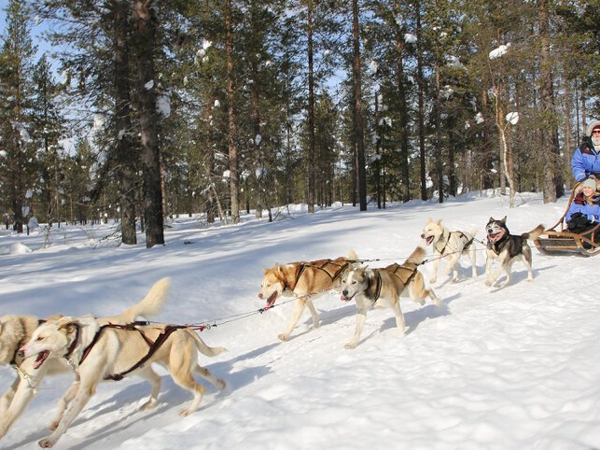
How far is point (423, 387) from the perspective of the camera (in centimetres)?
347

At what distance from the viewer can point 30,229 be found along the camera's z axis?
100 ft

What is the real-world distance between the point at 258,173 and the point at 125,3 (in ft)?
34.7

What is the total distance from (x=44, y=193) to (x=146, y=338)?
43.9 metres

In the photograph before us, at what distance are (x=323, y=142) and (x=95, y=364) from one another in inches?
1195

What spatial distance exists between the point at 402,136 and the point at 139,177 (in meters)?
21.2

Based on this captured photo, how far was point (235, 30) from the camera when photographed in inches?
740

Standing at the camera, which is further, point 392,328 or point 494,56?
point 494,56

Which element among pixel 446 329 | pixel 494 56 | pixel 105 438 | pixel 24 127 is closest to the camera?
pixel 105 438

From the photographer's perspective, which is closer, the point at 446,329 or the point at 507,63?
the point at 446,329

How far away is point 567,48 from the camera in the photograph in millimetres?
17152

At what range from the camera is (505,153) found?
17031 millimetres

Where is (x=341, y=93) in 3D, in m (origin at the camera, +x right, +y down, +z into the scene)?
(2.10, -6.69, 22.06)

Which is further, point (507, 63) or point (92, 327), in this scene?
point (507, 63)

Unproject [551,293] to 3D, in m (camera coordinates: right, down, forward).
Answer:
(3.58, 0.98, 6.14)

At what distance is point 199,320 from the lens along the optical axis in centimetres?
646

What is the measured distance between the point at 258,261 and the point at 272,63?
15047 mm

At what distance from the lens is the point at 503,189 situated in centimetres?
2097

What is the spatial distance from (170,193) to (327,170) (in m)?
15.8

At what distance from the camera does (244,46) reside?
18.3 meters

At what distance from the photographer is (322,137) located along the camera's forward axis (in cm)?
3283

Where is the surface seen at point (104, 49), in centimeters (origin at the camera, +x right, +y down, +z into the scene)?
(-600, -539, 1331)

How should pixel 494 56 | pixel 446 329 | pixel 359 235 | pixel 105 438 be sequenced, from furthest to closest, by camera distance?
pixel 494 56
pixel 359 235
pixel 446 329
pixel 105 438
